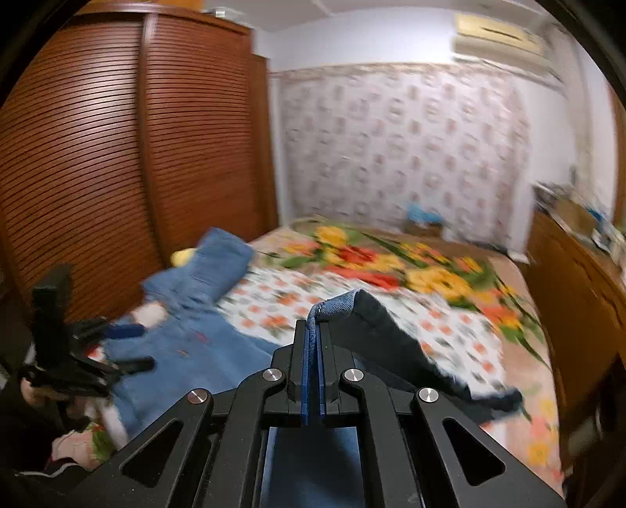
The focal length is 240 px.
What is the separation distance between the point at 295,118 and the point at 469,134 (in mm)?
1533

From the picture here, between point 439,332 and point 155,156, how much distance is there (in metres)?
1.09

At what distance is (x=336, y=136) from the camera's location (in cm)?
192.6

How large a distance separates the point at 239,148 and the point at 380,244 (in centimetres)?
93.9

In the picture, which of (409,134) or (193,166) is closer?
(193,166)

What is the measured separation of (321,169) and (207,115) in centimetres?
133.7

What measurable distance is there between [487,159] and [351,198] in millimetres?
1243

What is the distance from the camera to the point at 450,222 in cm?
177.7

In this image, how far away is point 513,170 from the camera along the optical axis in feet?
4.34

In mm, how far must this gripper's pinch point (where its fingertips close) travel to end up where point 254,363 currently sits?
227

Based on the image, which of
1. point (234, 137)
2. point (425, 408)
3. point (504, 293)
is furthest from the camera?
point (234, 137)

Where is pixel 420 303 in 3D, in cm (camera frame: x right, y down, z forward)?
(21.2, 6.4, 44.5)

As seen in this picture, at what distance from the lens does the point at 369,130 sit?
177.8 centimetres

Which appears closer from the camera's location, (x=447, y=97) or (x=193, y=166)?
(x=193, y=166)

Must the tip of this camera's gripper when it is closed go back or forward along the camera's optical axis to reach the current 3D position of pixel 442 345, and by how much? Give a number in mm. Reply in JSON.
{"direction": "forward", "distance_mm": 220}

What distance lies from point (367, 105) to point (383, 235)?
1.17 meters

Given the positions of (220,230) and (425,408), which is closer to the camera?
(425,408)

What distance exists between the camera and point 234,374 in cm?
30.7

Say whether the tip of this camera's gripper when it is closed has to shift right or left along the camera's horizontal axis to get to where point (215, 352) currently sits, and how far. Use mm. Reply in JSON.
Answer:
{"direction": "left", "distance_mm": 139}

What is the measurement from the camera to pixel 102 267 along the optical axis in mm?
674

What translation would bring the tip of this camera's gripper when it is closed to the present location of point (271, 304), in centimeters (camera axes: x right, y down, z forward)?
(-7.6, 2.9, 34.8)

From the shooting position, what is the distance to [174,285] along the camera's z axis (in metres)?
0.46

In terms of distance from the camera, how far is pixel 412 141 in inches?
65.63

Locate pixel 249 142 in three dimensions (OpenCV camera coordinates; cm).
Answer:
(-34.7, -72.7, 125.5)

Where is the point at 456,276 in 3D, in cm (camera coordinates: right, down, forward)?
(66.4, 3.0, 100.2)

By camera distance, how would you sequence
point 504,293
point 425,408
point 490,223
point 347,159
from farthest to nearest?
point 347,159
point 490,223
point 504,293
point 425,408

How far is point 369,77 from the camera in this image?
1.55m
